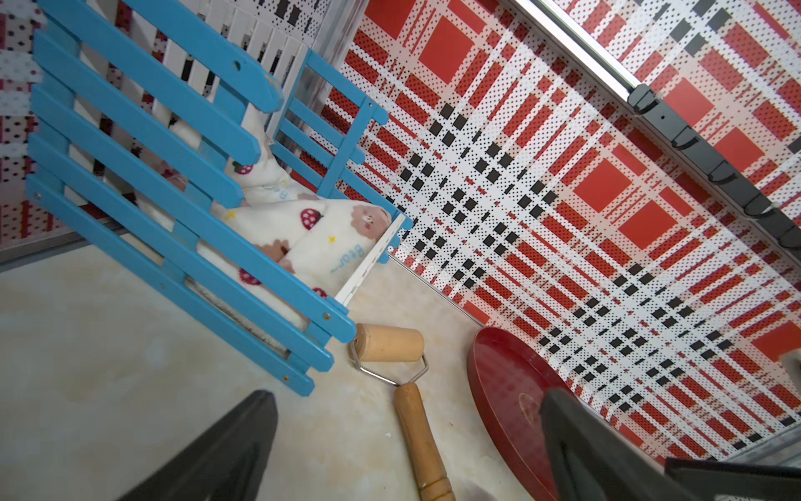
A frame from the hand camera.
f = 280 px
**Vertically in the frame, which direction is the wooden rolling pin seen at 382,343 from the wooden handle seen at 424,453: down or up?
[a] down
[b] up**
[b]

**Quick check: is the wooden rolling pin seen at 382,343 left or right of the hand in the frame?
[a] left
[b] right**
[a]

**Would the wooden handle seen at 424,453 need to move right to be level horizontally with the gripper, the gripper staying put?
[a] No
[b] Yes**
[a]

